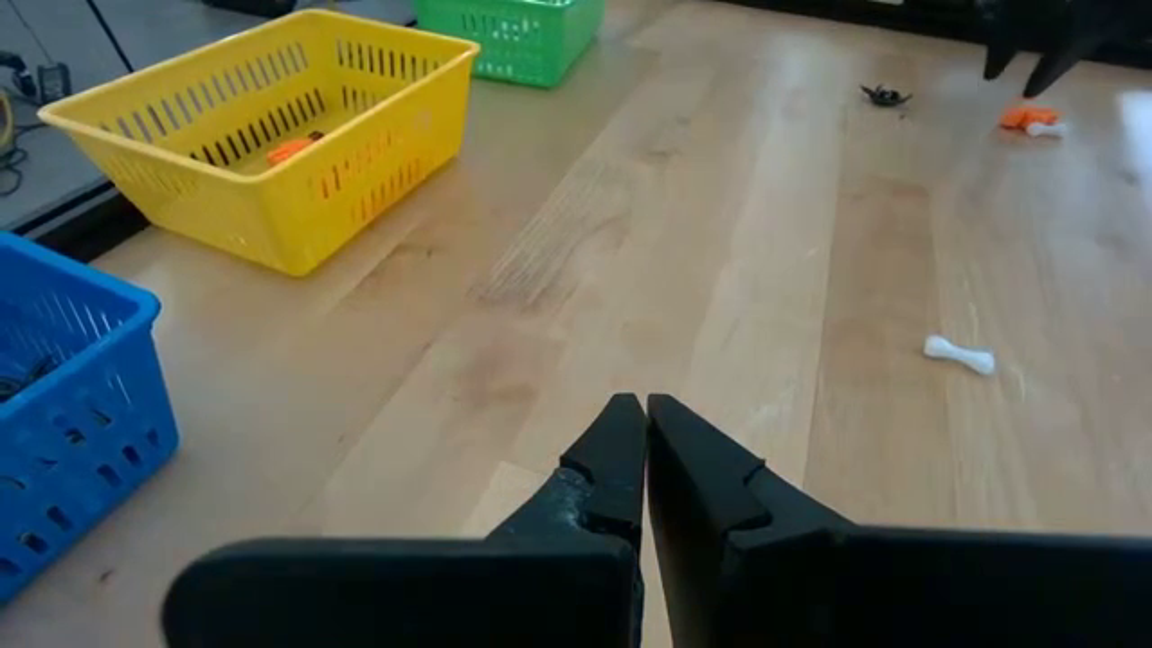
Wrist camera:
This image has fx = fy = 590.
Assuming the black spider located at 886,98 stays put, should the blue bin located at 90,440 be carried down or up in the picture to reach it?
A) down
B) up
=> B
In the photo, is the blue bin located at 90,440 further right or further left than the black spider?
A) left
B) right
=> A
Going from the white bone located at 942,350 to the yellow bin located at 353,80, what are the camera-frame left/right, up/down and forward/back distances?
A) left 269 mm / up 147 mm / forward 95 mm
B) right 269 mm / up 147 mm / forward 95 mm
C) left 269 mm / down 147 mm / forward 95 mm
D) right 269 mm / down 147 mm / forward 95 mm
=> A
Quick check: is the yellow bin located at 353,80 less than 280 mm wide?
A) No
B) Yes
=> B
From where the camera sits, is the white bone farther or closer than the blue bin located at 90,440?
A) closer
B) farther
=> B
